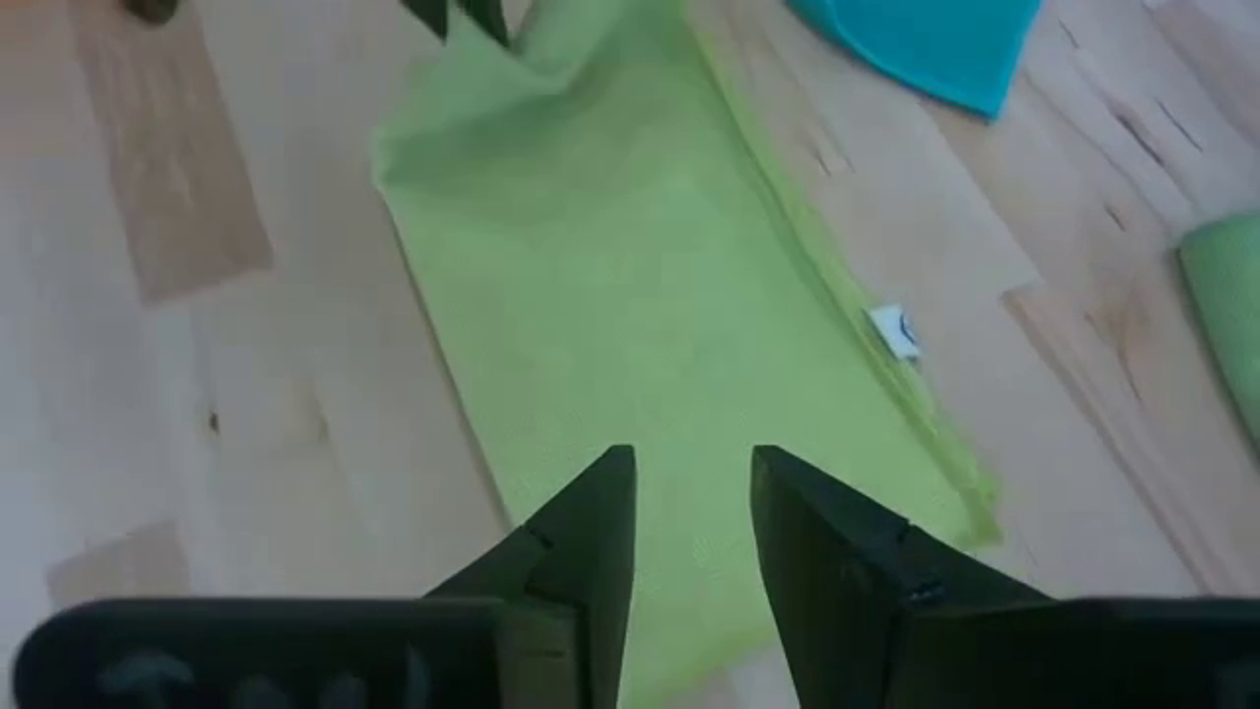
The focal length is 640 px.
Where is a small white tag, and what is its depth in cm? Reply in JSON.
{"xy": [890, 318], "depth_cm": 23.5}
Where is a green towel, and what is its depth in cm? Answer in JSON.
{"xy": [644, 302], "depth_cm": 23.1}
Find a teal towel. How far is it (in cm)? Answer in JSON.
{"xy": [942, 46], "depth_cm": 27.5}
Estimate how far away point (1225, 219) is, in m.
0.235
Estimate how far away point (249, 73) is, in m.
0.253
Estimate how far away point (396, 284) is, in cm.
22.7
